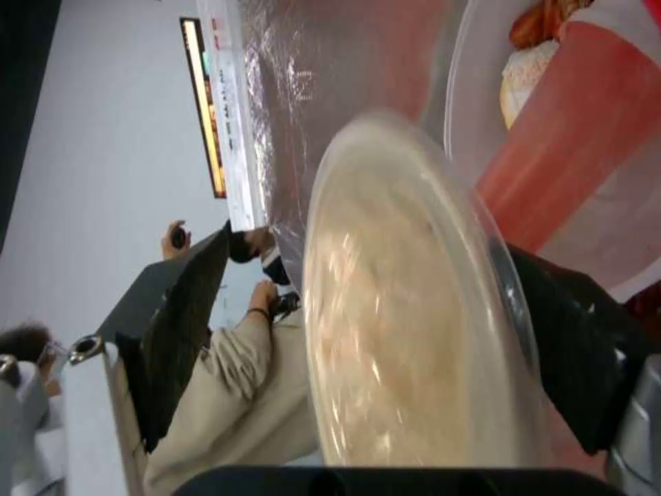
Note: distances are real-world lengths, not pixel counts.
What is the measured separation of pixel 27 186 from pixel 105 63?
119.0cm

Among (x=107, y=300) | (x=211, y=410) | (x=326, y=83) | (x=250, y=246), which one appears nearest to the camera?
(x=326, y=83)

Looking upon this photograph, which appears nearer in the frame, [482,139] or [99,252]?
[482,139]

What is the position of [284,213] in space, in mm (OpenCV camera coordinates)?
(-46, -26, 339)

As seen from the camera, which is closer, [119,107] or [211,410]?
[211,410]

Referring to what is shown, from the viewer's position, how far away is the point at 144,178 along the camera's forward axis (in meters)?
3.238

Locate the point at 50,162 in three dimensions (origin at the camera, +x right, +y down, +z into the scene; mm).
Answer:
(-2706, -609, 3195)

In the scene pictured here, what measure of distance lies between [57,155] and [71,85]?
58.2 centimetres

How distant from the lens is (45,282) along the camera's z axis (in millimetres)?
2755

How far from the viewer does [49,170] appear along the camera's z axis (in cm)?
316.2

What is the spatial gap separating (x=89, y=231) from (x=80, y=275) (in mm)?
326

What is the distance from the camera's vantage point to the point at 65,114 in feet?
10.981

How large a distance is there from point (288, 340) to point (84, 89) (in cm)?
371.5

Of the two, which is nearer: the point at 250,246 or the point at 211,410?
the point at 211,410

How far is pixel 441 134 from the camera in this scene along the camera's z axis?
1.279ft

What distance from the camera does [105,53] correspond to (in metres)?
3.485

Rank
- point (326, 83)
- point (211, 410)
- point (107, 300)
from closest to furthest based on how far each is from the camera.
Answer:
point (326, 83) → point (211, 410) → point (107, 300)

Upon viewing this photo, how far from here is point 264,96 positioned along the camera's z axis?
31.0 centimetres

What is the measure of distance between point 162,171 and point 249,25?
3.421 metres

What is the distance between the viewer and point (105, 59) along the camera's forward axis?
3.485m

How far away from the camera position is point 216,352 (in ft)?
2.971

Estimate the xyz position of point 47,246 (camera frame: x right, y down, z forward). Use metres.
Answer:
(-2.463, -0.001, 2.877)

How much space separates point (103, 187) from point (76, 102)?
82.6 centimetres
